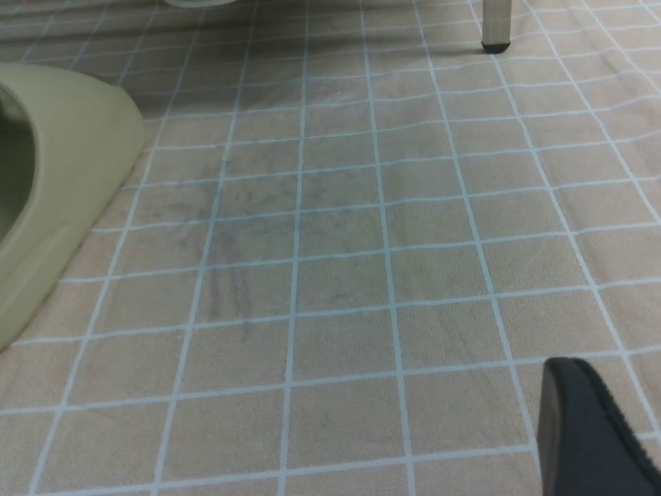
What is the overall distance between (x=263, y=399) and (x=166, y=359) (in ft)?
0.180

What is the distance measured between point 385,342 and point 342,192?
0.398 ft

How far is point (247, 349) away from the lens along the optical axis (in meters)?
0.295

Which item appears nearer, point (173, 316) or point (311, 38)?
point (173, 316)

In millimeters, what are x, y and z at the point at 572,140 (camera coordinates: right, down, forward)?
(153, -68, 385)

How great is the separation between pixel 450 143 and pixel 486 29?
0.449 ft

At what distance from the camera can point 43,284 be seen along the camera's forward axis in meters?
0.331

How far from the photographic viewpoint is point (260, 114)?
1.516ft

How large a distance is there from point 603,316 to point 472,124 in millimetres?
181

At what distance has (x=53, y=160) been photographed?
329mm

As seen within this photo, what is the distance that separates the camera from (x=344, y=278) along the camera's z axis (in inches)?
12.64

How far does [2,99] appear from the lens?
39.1 centimetres

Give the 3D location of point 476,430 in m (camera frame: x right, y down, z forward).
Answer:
(0.058, 0.073, 0.244)

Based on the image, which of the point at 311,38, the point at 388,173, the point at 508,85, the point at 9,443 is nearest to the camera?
the point at 9,443

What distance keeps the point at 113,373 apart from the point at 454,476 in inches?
6.37

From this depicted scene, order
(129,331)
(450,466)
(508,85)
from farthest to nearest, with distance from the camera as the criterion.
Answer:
1. (508,85)
2. (129,331)
3. (450,466)

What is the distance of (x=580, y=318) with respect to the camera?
278 millimetres

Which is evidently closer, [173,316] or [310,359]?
[310,359]

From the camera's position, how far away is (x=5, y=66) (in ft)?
1.128

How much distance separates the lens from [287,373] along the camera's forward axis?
0.920 ft

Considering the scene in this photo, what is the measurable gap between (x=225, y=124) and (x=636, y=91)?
28.9 cm

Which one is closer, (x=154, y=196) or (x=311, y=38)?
(x=154, y=196)

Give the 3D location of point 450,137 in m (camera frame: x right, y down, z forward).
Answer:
(0.079, -0.073, 0.406)
